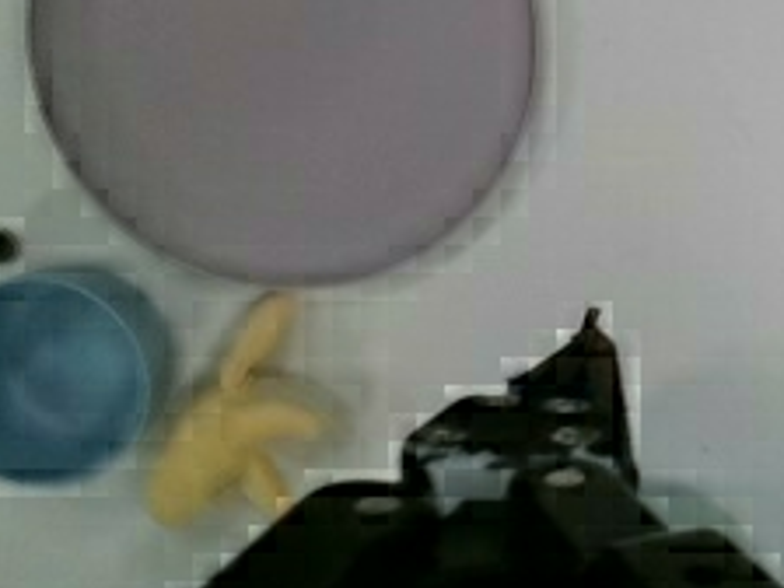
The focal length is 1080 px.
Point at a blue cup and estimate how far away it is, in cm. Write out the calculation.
Pixel: (47, 376)
Edges: (7, 281), (101, 468)
Apparent span = √((101 − 7)² + (468 − 281)²) = 209 px
Real span ≈ 10.1 cm
Distance = focal length × real span / apparent span = 1080 × 10.1 / 209 = 52.2 cm
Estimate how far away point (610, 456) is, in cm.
11.8
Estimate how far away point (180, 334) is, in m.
0.534
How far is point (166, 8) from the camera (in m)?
0.540
